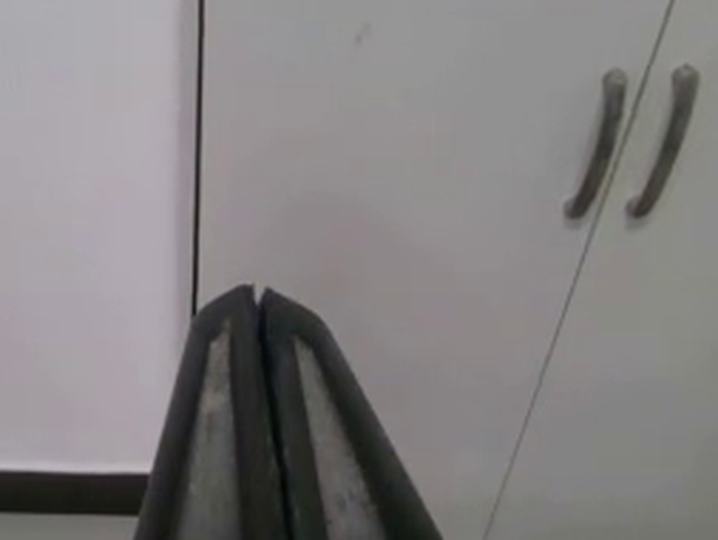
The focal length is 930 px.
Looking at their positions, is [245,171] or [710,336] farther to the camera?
[710,336]

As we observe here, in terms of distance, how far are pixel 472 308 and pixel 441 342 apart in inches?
1.24

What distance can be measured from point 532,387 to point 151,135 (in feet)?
1.232

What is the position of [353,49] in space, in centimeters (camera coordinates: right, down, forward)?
(-0.5, -10.9, 48.2)

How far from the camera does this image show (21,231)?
2.712 ft

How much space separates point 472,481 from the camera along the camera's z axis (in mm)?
711

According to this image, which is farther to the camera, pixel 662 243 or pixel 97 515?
pixel 97 515

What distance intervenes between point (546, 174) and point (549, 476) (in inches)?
10.48

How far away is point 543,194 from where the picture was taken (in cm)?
56.2

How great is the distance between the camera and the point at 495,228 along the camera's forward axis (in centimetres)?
56.8

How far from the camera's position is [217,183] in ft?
1.663

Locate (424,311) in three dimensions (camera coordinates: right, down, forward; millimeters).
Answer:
(38, 26, 596)

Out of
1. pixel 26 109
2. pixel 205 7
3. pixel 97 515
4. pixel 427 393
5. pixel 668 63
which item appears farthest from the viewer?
pixel 97 515

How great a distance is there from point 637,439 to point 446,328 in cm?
18.8

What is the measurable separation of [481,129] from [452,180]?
32mm

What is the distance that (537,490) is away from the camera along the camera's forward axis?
0.726 metres

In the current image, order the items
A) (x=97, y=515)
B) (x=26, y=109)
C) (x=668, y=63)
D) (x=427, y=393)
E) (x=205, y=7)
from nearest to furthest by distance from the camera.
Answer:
(x=205, y=7), (x=668, y=63), (x=427, y=393), (x=26, y=109), (x=97, y=515)

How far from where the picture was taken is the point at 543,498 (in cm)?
73.4

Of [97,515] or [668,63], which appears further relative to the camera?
[97,515]

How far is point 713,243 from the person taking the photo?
60.3cm

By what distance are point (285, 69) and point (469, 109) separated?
10.3 centimetres

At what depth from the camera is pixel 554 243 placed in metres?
0.584

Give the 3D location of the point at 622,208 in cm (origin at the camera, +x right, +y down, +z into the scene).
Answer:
(14.8, -3.3, 57.8)
